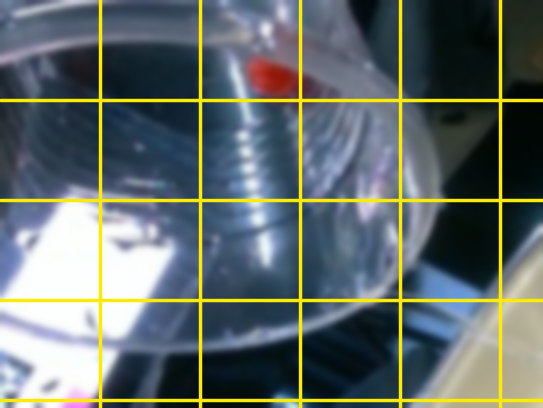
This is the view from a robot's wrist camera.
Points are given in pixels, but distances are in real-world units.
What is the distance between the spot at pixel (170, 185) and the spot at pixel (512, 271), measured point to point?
Approx. 77 mm.
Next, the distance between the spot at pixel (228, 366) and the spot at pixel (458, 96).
Approx. 762 mm.
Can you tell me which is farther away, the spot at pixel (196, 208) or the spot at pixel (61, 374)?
The spot at pixel (61, 374).
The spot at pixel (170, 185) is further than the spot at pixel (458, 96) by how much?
Approx. 60 mm.
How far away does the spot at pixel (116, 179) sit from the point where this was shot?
Approx. 130 mm.
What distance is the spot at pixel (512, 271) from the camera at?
Approx. 140 mm.
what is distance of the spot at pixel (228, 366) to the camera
Approx. 798 mm.
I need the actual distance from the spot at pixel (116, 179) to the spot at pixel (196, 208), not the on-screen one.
Approx. 18 mm.
